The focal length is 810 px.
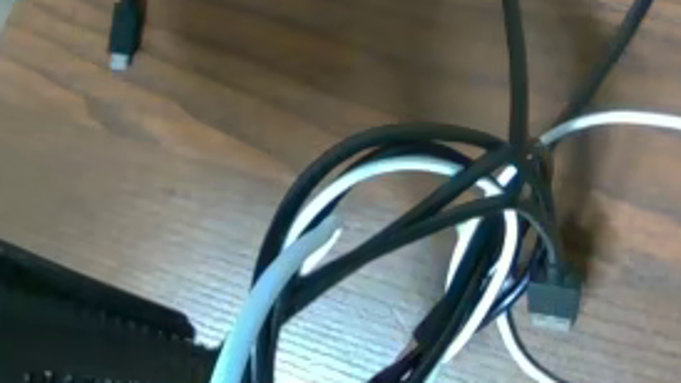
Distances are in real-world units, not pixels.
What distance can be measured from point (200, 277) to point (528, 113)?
13.5cm

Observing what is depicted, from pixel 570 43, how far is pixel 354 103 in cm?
7.4

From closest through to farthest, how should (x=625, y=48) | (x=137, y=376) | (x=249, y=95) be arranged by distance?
1. (x=137, y=376)
2. (x=625, y=48)
3. (x=249, y=95)

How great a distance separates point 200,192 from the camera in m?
0.318

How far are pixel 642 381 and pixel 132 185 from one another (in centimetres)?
19.6

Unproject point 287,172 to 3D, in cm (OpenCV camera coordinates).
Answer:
(-2.1, -0.7, 31.0)

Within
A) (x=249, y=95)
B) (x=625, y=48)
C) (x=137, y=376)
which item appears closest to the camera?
(x=137, y=376)

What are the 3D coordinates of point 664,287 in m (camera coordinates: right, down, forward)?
(0.101, 0.031, 0.281)

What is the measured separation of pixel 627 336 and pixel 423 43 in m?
0.119

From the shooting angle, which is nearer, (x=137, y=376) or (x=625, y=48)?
(x=137, y=376)

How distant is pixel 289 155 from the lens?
1.015 ft

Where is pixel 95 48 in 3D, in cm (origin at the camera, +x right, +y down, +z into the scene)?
(-10.3, -6.1, 32.8)

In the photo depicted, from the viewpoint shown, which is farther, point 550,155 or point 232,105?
point 232,105

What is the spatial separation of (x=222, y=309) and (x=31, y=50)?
0.141 metres

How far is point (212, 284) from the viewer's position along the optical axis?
31.7 cm

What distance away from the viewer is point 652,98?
28.2 centimetres

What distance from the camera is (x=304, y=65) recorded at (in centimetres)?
30.8

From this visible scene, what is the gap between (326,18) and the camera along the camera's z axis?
12.04 inches

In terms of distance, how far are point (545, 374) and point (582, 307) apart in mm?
26

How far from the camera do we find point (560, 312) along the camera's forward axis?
27.7 centimetres

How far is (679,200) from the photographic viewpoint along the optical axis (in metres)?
0.280

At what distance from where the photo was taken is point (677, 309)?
0.920 ft
